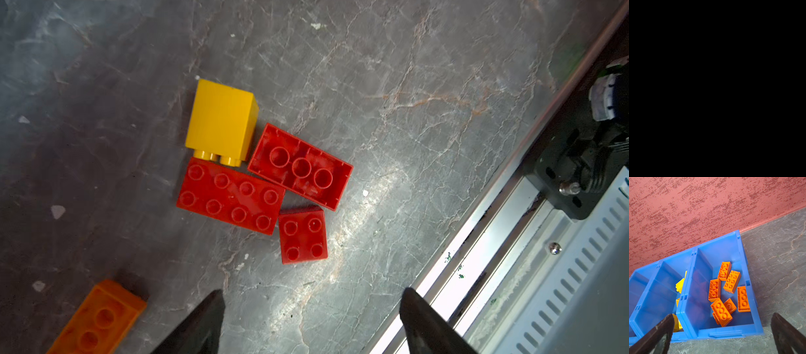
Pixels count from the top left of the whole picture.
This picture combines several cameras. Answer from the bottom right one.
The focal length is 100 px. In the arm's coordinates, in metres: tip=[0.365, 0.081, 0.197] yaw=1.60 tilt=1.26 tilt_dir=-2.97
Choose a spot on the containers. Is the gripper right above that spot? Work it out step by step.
Containers: pixel (725, 334)
Going straight down, the gripper lands at: (756, 344)
Error right in the picture ≈ -0.052 m
Error up in the picture ≈ 0.014 m
Picture right, in the arm's axes = (cos(yaw), sin(yaw)) = (cos(1.60), sin(1.60)) = (-0.029, 1.000)
Picture up, in the arm's axes = (-sin(yaw), cos(yaw)) = (-1.000, -0.029)
Move = error right * picture right + error up * picture up = -0.052 * (-0.029, 1.000) + 0.014 * (-1.000, -0.029) = (-0.012, -0.052) m
Target = tip + move = (0.365, 0.081) + (-0.012, -0.052) = (0.353, 0.029) m
Distance to move = sqrt((-0.012)^2 + (-0.052)^2) = 0.053 m
Lined up (within 0.02 m)? 0.053 >= 0.02, so no
